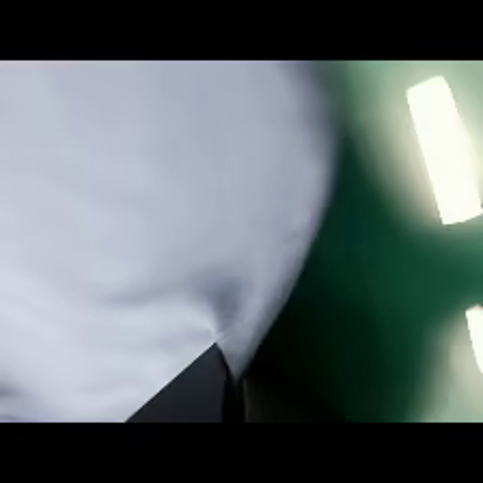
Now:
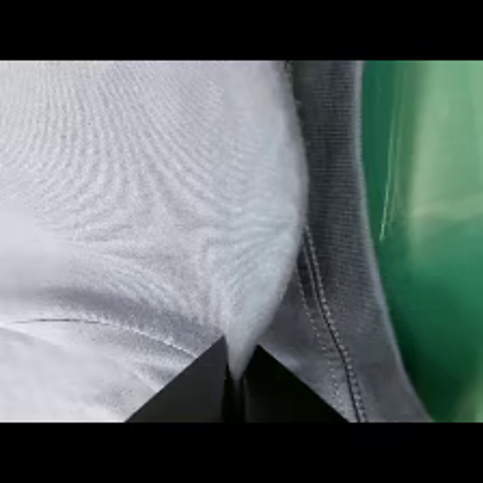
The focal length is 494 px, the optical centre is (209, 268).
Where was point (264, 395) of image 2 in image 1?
on the gripper
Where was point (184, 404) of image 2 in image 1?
on the gripper
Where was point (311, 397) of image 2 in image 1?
on the gripper
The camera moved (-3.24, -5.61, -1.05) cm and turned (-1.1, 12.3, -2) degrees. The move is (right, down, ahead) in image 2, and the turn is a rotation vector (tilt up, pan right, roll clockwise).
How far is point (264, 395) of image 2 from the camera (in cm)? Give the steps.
Match in image 1: it moves with the camera, so can't triangulate
Estimated depth ≈ 11.9 cm
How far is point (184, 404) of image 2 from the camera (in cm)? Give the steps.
Match in image 1: it moves with the camera, so can't triangulate
Estimated depth ≈ 11.4 cm
